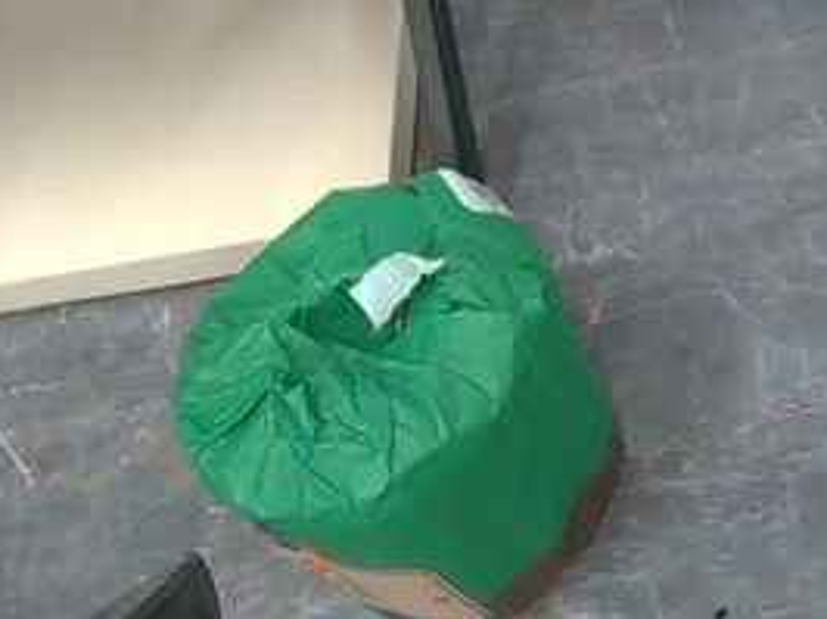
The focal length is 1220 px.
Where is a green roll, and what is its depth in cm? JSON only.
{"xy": [393, 399], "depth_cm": 33.9}
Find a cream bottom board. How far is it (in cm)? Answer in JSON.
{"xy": [76, 97], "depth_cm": 57.2}
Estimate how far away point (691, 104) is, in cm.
51.3
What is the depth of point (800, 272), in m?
0.467
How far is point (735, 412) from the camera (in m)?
0.449
